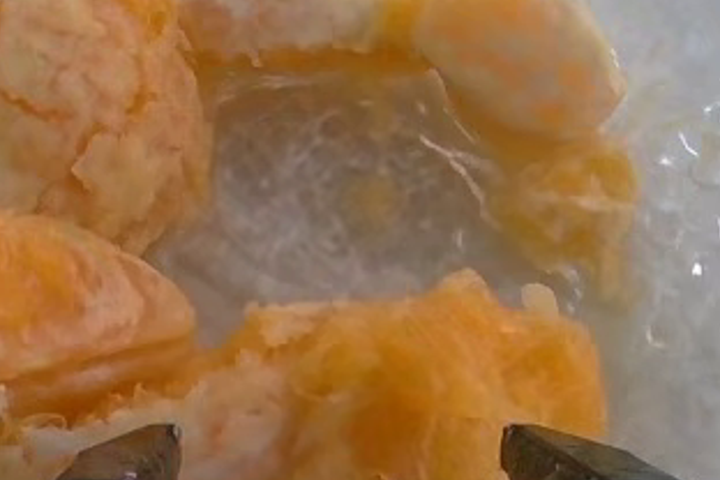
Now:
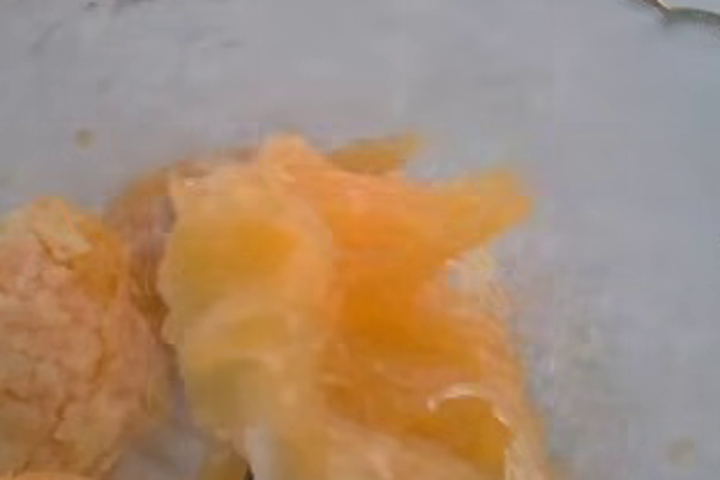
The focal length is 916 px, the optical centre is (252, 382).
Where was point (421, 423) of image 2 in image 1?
moved
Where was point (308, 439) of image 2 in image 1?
moved
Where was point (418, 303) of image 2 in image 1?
moved
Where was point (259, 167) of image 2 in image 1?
moved
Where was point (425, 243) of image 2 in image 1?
moved
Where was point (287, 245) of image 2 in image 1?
moved
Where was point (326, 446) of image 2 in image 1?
moved
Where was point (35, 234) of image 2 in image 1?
out of view
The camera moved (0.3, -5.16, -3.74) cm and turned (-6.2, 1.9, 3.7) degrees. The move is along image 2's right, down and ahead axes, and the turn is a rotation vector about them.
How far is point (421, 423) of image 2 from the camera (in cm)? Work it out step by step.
Match in image 1: it moved, so can't triangulate
Depth ≈ 7.2 cm
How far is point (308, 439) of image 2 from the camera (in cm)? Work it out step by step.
Match in image 1: it moved, so can't triangulate
Depth ≈ 6.8 cm
